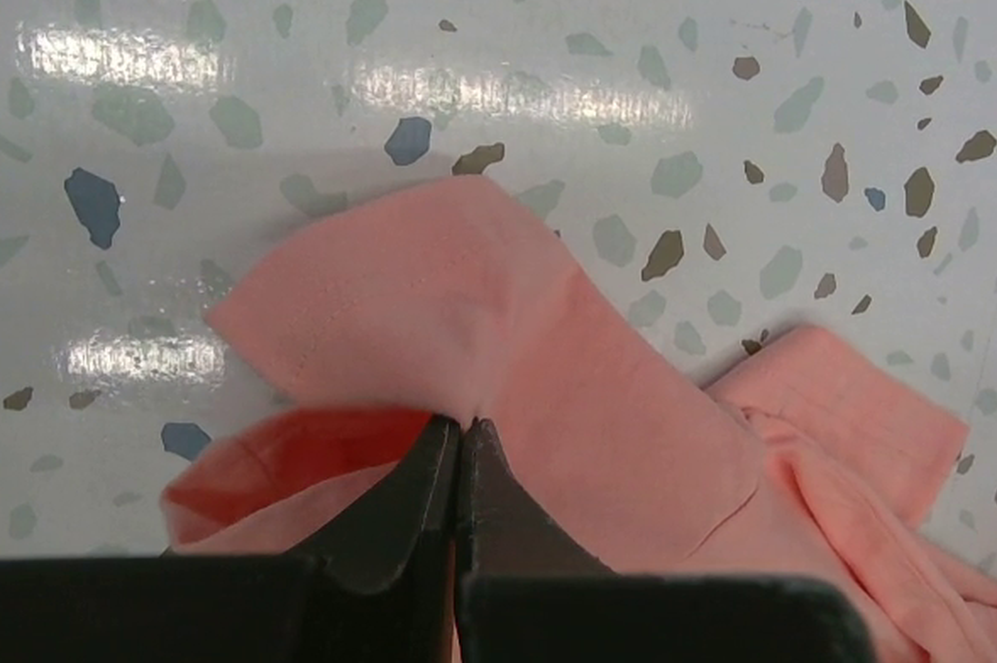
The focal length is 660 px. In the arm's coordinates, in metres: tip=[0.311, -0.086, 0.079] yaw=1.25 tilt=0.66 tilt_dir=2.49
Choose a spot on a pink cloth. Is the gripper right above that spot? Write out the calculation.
Pink cloth: pixel (430, 298)
Where the gripper would land: (419, 349)
Error right in the image ≈ -0.001 m
Error up in the image ≈ 0.023 m
Image right, in the arm's axes = (cos(yaw), sin(yaw)) = (cos(1.25), sin(1.25)) = (0.315, 0.949)
Image up, in the arm's axes = (-sin(yaw), cos(yaw)) = (-0.949, 0.315)
Move = error right × image right + error up × image up = -0.001 × (0.315, 0.949) + 0.023 × (-0.949, 0.315) = (-0.022, 0.006) m
Target = tip + move = (0.311, -0.086) + (-0.022, 0.006) = (0.289, -0.080) m
Length of the move = √((-0.022)² + 0.006²) = 0.023 m
Lined up (within 0.02 m)? 0.023 ≥ 0.02, so no
